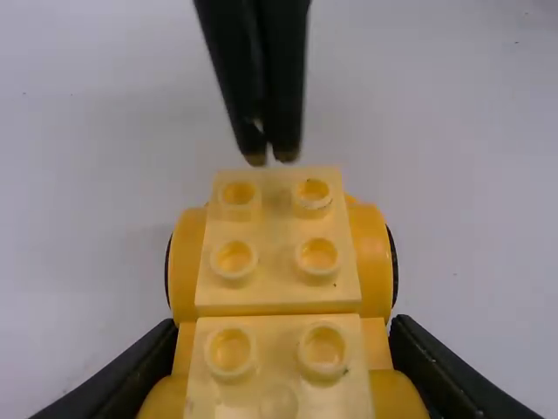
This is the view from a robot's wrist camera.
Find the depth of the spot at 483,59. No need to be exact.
around 193 mm
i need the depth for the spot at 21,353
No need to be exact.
around 102 mm
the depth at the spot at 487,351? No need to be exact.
around 100 mm
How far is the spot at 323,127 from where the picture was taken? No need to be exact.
around 160 mm
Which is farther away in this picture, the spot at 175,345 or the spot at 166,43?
the spot at 166,43
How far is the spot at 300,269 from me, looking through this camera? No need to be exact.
around 65 mm
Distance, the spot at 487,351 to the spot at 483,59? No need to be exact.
around 167 mm
